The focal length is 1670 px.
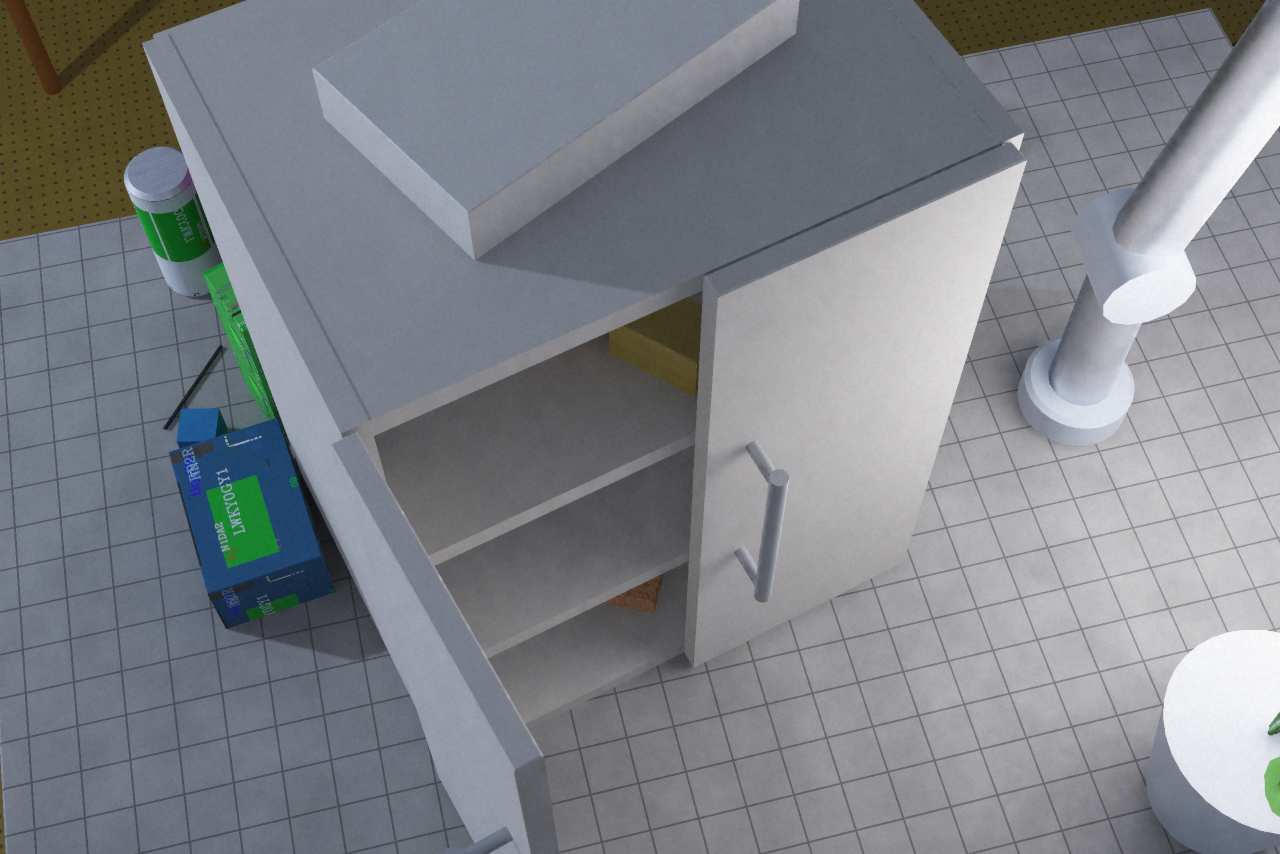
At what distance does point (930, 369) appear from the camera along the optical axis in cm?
98.5

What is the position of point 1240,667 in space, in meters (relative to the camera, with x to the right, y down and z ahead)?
(0.386, 0.155, 1.071)

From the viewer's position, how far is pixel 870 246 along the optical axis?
83.0 cm

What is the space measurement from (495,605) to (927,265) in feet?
1.17

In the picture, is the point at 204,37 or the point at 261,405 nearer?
the point at 204,37

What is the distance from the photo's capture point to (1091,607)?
1.23 metres

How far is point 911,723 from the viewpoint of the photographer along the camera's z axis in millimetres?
1180

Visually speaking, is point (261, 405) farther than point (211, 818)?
Yes

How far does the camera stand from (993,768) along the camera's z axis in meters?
1.16

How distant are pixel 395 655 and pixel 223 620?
5.86 inches

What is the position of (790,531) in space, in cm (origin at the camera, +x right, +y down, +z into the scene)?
(9.8, 6.8, 108.1)

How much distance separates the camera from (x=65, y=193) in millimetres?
2576

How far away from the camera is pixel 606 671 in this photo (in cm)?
118.6

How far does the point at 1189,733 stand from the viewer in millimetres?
1049

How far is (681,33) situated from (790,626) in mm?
525

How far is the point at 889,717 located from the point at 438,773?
1.048ft

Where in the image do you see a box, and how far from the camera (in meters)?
(250,523), 1.193 meters

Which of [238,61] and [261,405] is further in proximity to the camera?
[261,405]

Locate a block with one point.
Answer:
(199, 425)
